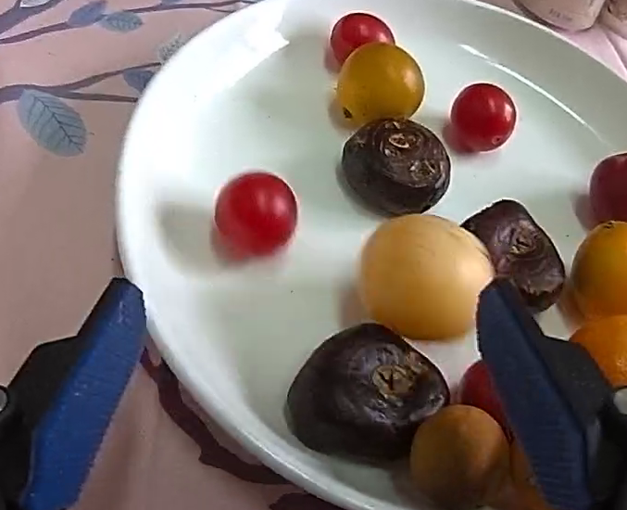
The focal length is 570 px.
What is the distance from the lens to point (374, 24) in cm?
24.7

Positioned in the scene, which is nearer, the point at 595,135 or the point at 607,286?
the point at 607,286

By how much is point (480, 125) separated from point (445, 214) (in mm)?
43

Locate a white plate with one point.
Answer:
(244, 89)

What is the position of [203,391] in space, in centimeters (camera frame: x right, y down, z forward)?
(-2.8, 3.6, 14.3)

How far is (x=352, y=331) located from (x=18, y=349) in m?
0.110

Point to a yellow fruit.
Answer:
[424, 275]

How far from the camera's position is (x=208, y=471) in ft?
0.543

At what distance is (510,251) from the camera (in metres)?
0.195

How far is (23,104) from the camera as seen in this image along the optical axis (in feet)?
0.751

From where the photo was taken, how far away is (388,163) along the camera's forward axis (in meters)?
0.209

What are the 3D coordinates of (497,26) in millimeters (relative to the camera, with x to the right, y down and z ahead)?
(99, -118, 275)

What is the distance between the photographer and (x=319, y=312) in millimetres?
195

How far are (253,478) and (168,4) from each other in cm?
25.1

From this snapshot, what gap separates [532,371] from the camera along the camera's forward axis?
0.094m

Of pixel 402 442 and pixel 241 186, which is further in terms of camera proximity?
pixel 241 186

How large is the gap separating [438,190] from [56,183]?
0.493 ft

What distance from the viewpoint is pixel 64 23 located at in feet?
0.879

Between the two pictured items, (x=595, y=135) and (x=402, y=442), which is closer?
(x=402, y=442)
